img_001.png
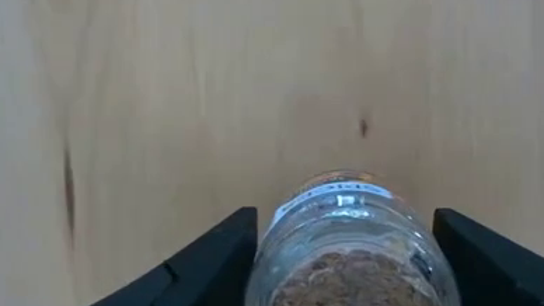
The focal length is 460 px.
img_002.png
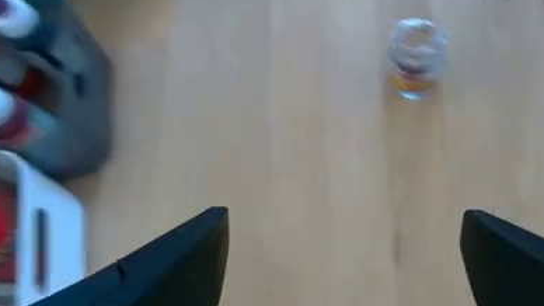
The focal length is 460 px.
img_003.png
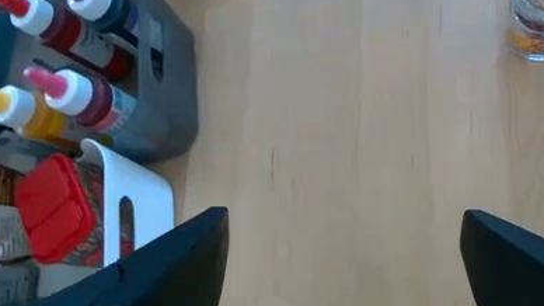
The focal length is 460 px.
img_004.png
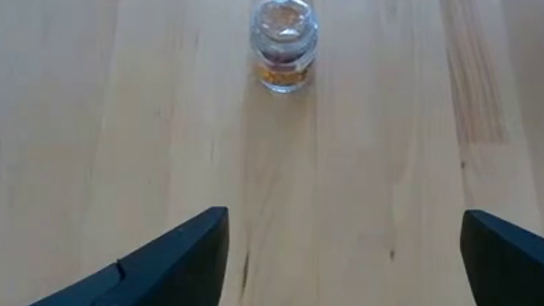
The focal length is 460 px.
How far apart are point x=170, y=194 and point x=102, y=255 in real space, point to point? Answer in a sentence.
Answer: The vector from point x=170, y=194 to point x=102, y=255 has a length of 5.2 centimeters.
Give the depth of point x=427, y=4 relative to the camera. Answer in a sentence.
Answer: From where the picture was taken, point x=427, y=4 is about 32.9 centimeters away.
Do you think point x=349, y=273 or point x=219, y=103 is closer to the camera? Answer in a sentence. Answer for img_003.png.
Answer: In the comparison between point x=349, y=273 and point x=219, y=103, the closer to the camera is point x=349, y=273.
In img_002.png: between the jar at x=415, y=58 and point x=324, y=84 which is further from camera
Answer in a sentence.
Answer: Comparing the jar at x=415, y=58 with point x=324, y=84, the object at greater depth is point x=324, y=84.
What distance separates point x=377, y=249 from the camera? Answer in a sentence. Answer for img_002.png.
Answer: The picture puts point x=377, y=249 at a depth of 32.7 centimeters.
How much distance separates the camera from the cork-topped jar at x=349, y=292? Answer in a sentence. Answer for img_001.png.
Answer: The distance from the camera to the cork-topped jar at x=349, y=292 comes out to 7.3 centimeters.
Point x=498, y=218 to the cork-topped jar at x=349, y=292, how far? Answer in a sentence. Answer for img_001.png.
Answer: The direct distance between point x=498, y=218 and the cork-topped jar at x=349, y=292 works out to 7.5 centimeters.
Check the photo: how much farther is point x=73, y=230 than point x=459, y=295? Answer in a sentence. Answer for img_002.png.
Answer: The front-to-back separation from point x=459, y=295 back to point x=73, y=230 is 5.1 centimeters.
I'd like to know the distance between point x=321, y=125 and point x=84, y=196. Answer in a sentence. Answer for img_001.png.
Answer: The distance of point x=321, y=125 from point x=84, y=196 is about 7.2 centimeters.
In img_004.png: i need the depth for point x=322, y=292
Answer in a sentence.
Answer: The z-distance from the camera to point x=322, y=292 is 26.6 centimeters.
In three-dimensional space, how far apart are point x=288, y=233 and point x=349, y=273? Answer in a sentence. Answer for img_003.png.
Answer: The distance from point x=288, y=233 to point x=349, y=273 is 5.2 centimeters.
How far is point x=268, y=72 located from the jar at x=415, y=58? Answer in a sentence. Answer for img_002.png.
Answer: Between point x=268, y=72 and the jar at x=415, y=58, the distance is 13.1 centimeters.
